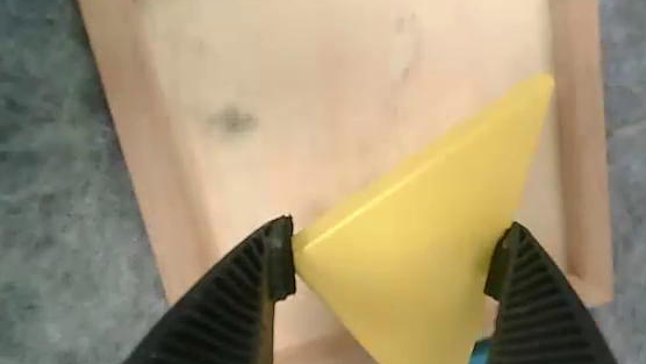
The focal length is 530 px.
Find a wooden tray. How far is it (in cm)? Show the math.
Pixel: (287, 40)
Endpoints: (112, 110), (599, 84)
Span in the image = sqrt((599 - 112)^2 + (110 - 84)^2) = 488 px
Physical span: about 13.9 cm
Depth = focal length * physical span / span in the image = 530 * 13.9 / 488 = 15.1 cm
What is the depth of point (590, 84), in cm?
16.4
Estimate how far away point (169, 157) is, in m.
0.138
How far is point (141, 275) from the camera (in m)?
0.144
